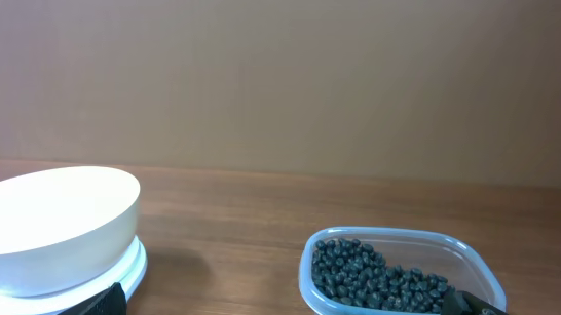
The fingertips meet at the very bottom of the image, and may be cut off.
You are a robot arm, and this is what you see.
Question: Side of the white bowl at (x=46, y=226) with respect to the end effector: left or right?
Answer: left

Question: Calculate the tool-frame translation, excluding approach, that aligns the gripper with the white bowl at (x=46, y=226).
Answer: left 0.272 m, then down 0.125 m

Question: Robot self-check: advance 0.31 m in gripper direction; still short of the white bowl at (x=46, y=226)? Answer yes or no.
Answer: no

